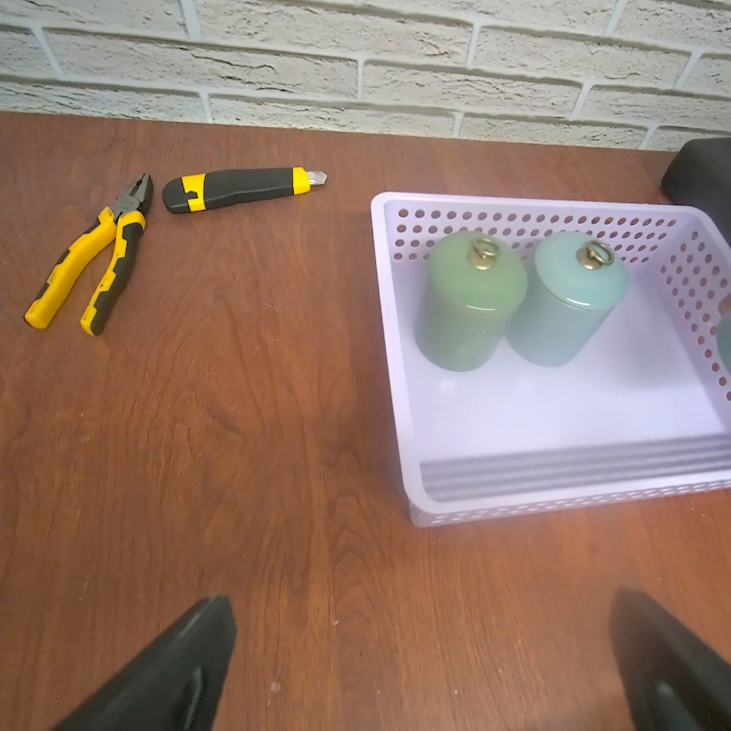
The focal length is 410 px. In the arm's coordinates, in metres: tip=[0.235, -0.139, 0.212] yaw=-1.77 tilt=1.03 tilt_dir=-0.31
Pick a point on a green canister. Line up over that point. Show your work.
Green canister: pixel (477, 285)
Spot straight below the gripper: (371, 632)
Gap right in the picture ≈ 0.059 m
Gap up in the picture ≈ 0.207 m
Picture right, in the arm's axes = (cos(yaw), sin(yaw)) = (cos(-1.77), sin(-1.77)) = (-0.198, -0.980)
Picture up, in the arm's axes = (-sin(yaw), cos(yaw)) = (0.980, -0.198)
Move = gap right × picture right + gap up × picture up = 0.059 × (-0.198, -0.980) + 0.207 × (0.980, -0.198) = (0.191, -0.099) m
New position = tip + move = (0.235, -0.139) + (0.191, -0.099) = (0.426, -0.238) m
Distance to move = √(0.191² + (-0.099)²) = 0.215 m
Lined up before the move (within 0.02 m)? 0.215 ≥ 0.02, so no
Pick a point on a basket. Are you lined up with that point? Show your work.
Basket: pixel (521, 437)
Spot straight below the gripper: (371, 632)
Gap right in the picture ≈ 0.119 m
Gap up in the picture ≈ 0.134 m
Picture right, in the arm's axes = (cos(yaw), sin(yaw)) = (cos(-1.77), sin(-1.77)) = (-0.198, -0.980)
Picture up, in the arm's axes = (-sin(yaw), cos(yaw)) = (0.980, -0.198)
Move = gap right × picture right + gap up × picture up = 0.119 × (-0.198, -0.980) + 0.134 × (0.980, -0.198) = (0.108, -0.143) m
New position = tip + move = (0.235, -0.139) + (0.108, -0.143) = (0.343, -0.282) m
Distance to move = √(0.108² + (-0.143)²) = 0.179 m
Lined up (within 0.02 m)? 0.179 ≥ 0.02, so no
